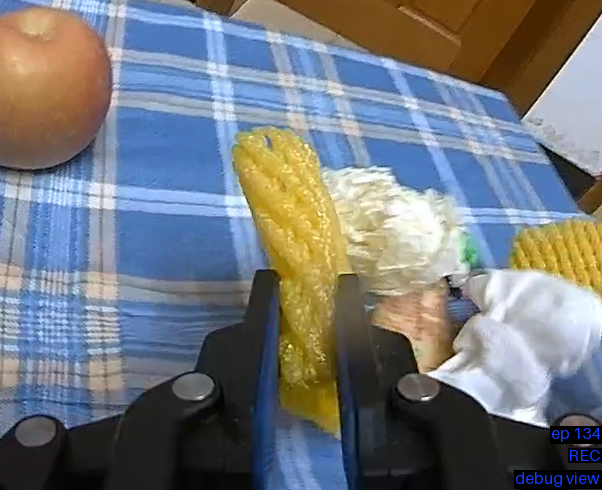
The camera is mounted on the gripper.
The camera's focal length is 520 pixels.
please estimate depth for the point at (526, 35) 51.2 in.
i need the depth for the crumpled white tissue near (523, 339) 7.1 in.
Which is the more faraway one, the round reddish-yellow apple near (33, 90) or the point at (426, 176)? The point at (426, 176).
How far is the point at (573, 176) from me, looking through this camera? 57.4 in.
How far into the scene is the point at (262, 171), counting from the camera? 5.2 in.
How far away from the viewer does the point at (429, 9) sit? 55.7 in.
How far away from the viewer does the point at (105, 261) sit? 7.8 in.
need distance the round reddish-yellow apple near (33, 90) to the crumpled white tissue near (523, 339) 8.0 in.
